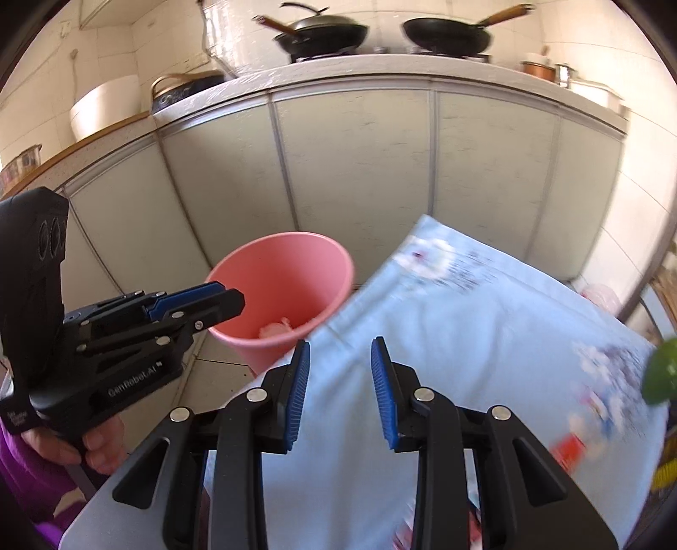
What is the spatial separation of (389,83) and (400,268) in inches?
18.49

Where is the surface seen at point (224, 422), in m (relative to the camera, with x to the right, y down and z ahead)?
(-0.032, 0.041, 0.061)

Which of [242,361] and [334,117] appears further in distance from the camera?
[242,361]

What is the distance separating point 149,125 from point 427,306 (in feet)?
2.781

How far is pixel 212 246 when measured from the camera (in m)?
0.866

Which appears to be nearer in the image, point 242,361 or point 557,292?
point 557,292

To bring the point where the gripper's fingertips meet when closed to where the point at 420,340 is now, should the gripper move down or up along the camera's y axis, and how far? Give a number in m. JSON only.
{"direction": "down", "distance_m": 0.030}

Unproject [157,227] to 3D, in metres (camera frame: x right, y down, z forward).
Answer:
(-0.548, -0.156, 0.644)

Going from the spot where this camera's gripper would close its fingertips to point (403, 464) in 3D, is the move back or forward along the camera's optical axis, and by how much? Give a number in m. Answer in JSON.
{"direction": "forward", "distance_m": 0.048}

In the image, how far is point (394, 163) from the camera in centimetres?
62.6

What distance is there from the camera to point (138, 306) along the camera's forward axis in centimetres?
13.7

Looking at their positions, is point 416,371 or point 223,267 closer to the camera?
point 416,371

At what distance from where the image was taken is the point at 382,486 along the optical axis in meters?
0.164

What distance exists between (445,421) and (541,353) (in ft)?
0.866

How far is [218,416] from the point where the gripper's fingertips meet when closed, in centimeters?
7.3

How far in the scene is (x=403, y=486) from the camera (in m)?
0.162

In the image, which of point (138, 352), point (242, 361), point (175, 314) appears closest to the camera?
point (138, 352)

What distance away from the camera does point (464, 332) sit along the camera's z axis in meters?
0.267

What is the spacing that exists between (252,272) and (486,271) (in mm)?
379

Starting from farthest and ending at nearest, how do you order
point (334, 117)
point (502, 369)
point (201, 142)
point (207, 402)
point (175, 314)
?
point (207, 402), point (201, 142), point (334, 117), point (502, 369), point (175, 314)

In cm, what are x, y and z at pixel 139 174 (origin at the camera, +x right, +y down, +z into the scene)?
(-56.6, -29.9, 54.0)

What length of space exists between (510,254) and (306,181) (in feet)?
2.374

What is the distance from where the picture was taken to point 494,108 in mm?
470

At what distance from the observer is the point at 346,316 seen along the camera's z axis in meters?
0.297

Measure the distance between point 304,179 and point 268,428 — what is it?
69.5 centimetres

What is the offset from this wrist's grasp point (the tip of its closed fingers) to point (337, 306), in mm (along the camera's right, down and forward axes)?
(-1, -4, 174)

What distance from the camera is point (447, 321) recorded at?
0.282 metres
